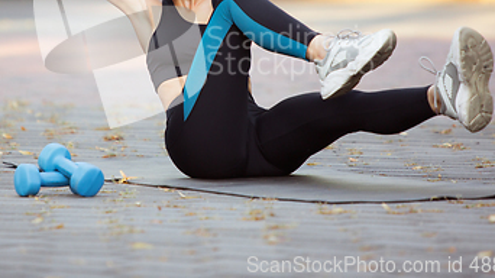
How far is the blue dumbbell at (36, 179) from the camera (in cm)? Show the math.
Endpoints: (13, 179), (68, 180)
True size ≈ 26.5 cm
Apparent size = √((68 - 13)² + (180 - 179)²) = 55 px
Focal length ≈ 1860 px
Depth = focal length · true size / apparent size = 1860 · 26.5 / 55 = 896.2 cm
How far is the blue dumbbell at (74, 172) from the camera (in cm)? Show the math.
Endpoints: (41, 151), (100, 189)
True size ≈ 33.8 cm
Apparent size = √((100 - 41)² + (189 - 151)²) = 70 px
Depth = focal length · true size / apparent size = 1860 · 33.8 / 70 = 898.1 cm
